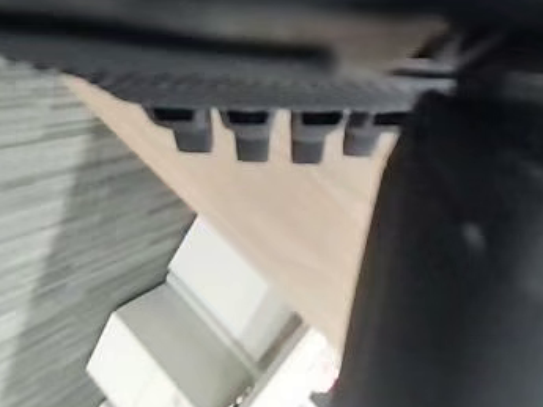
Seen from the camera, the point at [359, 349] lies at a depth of 62 mm.
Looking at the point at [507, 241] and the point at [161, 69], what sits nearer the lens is the point at [507, 241].
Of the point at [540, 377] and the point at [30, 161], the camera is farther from the point at [30, 161].
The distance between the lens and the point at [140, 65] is 65 mm.
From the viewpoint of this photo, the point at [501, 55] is 49 mm away.
